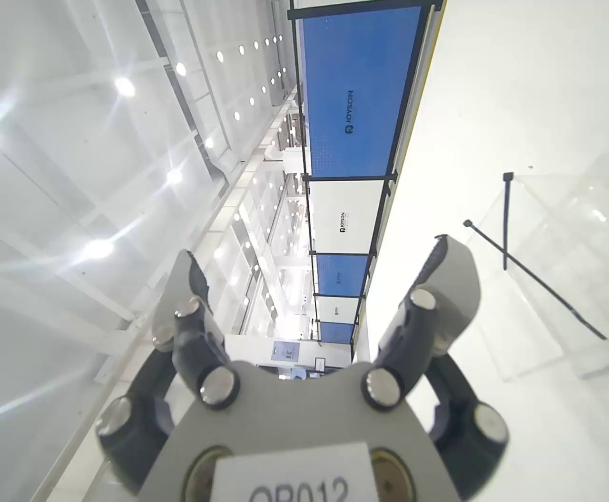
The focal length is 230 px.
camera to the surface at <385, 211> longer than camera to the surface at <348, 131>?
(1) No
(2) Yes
2
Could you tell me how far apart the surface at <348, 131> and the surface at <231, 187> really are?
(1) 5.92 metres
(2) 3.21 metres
1
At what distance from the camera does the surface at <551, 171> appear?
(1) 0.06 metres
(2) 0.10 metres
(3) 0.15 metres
3
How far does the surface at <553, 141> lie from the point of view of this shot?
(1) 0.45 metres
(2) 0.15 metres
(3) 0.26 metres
2
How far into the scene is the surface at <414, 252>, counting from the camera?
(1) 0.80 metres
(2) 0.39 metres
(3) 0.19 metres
2
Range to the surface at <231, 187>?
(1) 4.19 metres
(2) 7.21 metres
2
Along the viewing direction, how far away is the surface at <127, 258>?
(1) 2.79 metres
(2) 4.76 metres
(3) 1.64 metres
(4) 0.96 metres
2
